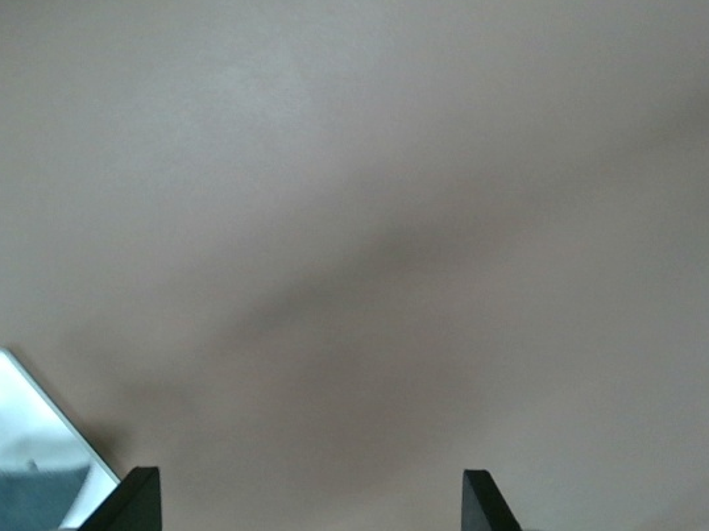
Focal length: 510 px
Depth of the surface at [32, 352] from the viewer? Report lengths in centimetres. Close to 51.5 cm.
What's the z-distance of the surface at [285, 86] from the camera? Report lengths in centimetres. 48.2 cm or so.
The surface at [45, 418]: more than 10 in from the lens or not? yep
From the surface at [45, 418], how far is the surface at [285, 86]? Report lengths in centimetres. About 42.4 cm.
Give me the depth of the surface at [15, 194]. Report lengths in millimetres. The surface at [15, 194] sits about 476 mm away.
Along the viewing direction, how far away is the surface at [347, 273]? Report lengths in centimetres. 53.4 cm, roughly.
